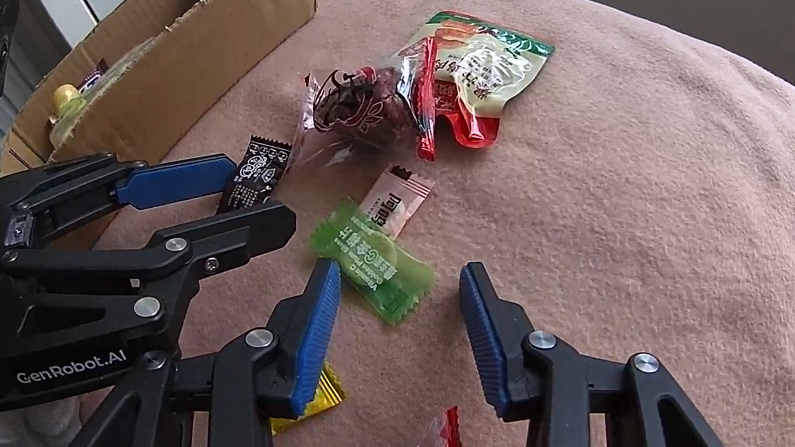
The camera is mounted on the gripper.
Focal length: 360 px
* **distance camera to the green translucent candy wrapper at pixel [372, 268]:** 13 centimeters
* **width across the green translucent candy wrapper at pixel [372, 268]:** 2 centimeters
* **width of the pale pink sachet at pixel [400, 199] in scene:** 2 centimeters
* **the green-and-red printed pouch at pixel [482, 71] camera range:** 17 centimeters
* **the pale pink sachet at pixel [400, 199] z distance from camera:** 15 centimeters
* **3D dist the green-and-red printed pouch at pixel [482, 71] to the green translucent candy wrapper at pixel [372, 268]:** 11 centimeters
